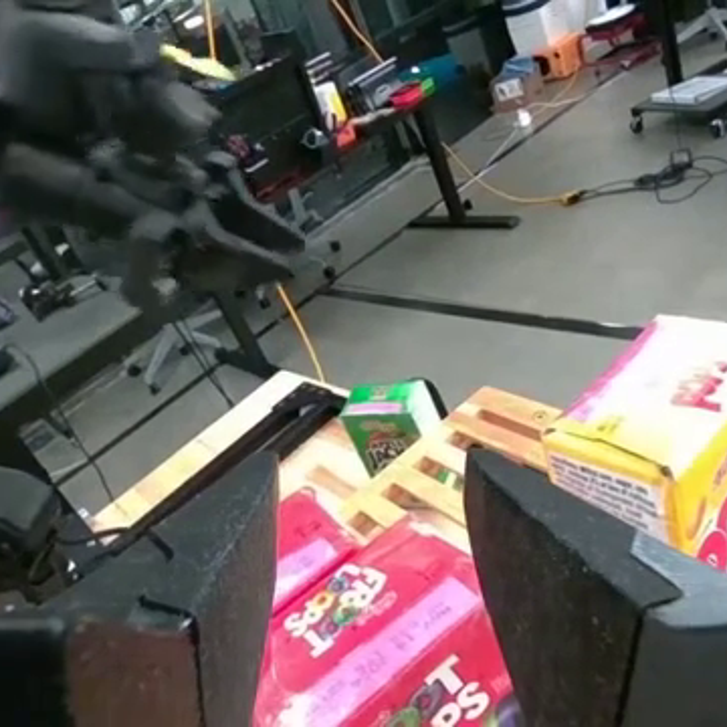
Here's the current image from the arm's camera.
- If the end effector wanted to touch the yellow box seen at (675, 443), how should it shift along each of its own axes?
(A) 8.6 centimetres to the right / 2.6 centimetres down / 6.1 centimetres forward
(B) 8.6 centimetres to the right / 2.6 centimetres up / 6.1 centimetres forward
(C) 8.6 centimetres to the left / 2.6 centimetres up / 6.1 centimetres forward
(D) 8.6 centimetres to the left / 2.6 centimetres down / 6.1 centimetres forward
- (A) 8.6 centimetres to the right / 2.6 centimetres down / 6.1 centimetres forward
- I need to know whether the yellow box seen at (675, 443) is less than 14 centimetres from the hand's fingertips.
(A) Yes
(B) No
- (A) Yes
